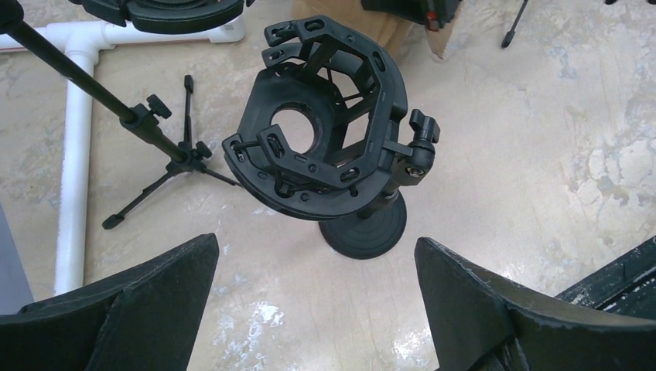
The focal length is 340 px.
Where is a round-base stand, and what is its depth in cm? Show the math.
Position in the image: (360, 237)
Edge pixels: (331, 245), (406, 218)
Apparent size = √((406 - 331)² + (245 - 218)²) = 80 px
True size ≈ 10.0 cm
Depth = focal length · true size / apparent size = 340 · 10.0 / 80 = 42.5 cm
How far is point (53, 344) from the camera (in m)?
0.060
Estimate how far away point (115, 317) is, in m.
0.078
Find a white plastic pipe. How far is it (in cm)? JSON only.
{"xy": [80, 38], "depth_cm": 41.4}
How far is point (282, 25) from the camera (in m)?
0.172
